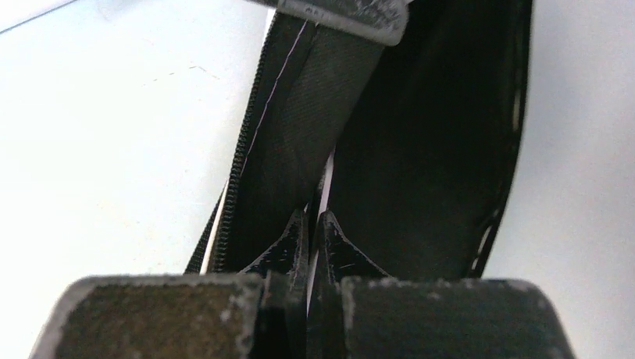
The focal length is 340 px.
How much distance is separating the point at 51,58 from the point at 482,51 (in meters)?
0.404

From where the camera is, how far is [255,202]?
0.124 meters

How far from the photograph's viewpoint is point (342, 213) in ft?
0.875

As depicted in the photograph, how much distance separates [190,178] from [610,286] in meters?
0.346

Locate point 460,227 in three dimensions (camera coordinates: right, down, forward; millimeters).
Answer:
(115, 39, 272)

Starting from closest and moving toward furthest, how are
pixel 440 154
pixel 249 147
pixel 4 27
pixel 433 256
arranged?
pixel 249 147 → pixel 433 256 → pixel 440 154 → pixel 4 27

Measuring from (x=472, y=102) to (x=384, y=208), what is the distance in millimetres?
129

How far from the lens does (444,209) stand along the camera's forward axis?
10.83 inches

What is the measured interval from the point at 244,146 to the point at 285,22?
4.4 cm

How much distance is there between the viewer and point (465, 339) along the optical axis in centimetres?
3.0

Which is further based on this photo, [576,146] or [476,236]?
[576,146]

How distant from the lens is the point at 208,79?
1.005 ft

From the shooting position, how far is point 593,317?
0.255 meters

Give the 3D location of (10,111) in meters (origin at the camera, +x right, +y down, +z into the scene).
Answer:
(-0.274, -0.061, 0.294)

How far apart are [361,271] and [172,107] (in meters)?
0.272

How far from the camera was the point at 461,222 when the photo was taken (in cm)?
27.2

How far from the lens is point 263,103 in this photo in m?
0.118

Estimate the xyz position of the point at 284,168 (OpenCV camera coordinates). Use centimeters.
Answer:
(-1.3, -0.4, 12.8)

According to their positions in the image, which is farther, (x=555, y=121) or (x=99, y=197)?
(x=555, y=121)

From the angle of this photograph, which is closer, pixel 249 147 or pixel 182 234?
pixel 249 147

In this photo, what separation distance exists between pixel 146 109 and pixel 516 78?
338mm

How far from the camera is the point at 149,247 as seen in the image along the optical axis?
26.4 cm

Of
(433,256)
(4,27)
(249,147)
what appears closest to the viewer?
(249,147)
